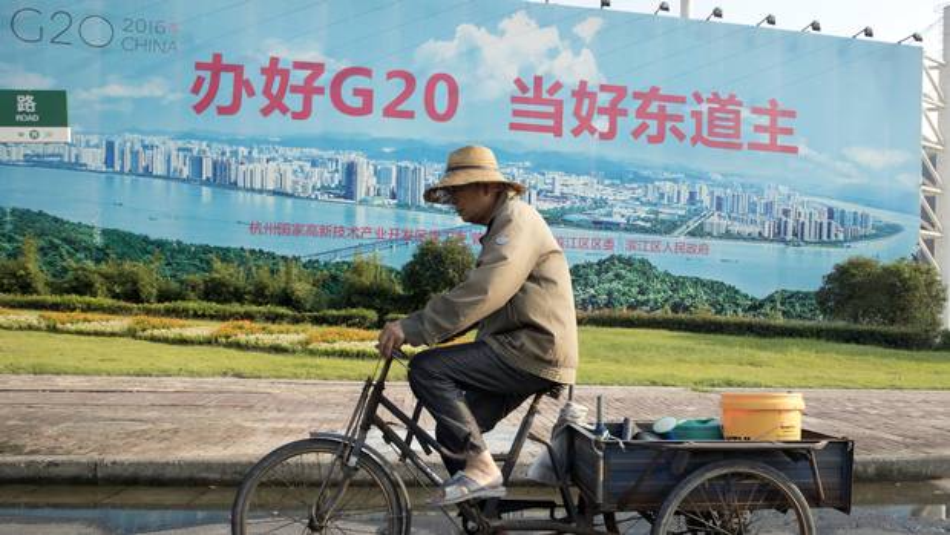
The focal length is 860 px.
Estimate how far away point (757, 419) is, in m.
3.584
